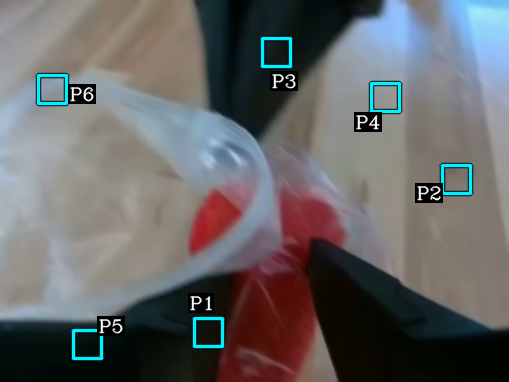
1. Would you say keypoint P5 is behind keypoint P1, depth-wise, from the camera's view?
no
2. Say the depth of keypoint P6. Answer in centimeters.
21.5
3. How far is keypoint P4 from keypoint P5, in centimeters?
21.8
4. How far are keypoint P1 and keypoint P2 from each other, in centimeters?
15.9
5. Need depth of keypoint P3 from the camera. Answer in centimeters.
12.0
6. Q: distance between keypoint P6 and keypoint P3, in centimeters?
17.1
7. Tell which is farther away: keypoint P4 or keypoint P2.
keypoint P4
